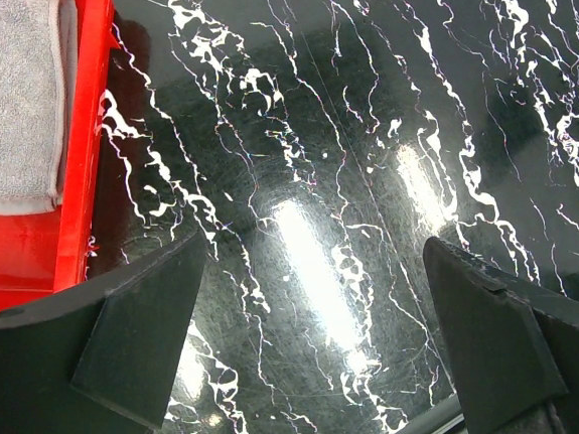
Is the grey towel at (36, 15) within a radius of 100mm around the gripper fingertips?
no
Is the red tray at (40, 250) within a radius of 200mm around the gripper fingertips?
no
